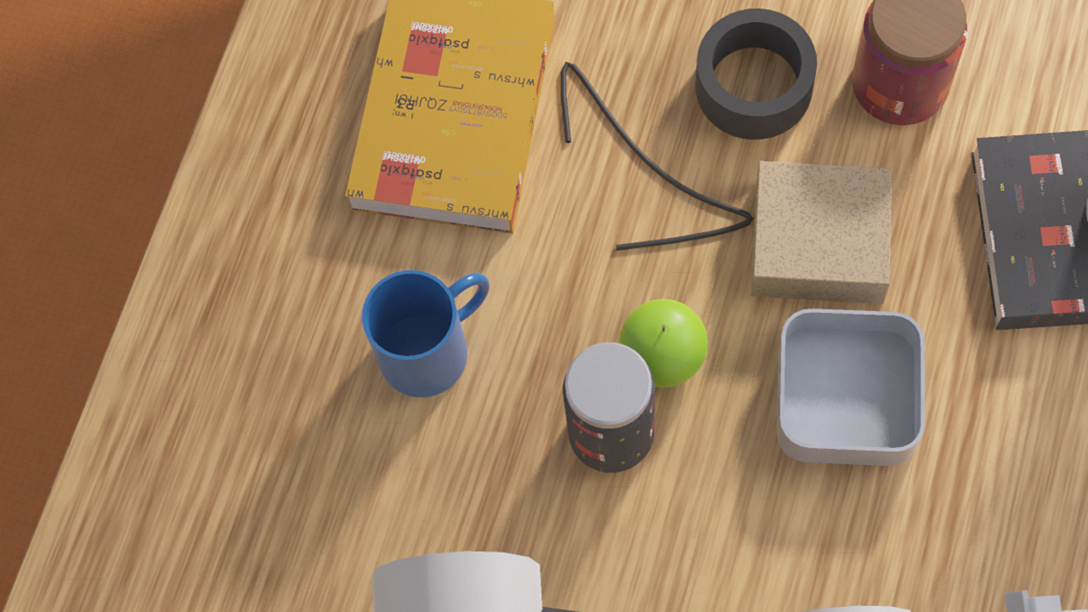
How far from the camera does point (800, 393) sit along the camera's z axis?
1623mm

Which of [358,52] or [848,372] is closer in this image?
[848,372]

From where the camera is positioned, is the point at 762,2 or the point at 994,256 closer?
the point at 994,256

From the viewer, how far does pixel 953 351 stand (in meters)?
1.63

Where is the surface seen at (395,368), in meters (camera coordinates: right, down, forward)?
(-0.119, 0.050, 1.575)

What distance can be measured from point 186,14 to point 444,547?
1.41m

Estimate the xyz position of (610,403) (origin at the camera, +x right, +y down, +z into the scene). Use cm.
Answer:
(5.0, 7.4, 148.6)

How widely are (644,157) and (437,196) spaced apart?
0.603ft

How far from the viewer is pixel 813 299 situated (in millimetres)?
1652

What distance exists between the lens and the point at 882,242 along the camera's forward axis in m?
1.62

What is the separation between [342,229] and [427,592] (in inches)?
24.21

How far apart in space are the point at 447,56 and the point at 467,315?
0.24m

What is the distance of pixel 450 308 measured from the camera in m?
1.60

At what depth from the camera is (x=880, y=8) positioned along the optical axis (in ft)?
5.26

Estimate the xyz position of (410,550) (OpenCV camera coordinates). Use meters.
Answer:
(-0.109, 0.199, 1.598)

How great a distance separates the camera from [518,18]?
1.72m

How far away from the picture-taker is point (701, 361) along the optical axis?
1599 mm

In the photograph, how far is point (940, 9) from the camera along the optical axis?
160.1 cm

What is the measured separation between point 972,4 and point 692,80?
0.26 m

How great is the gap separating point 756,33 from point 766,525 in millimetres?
432
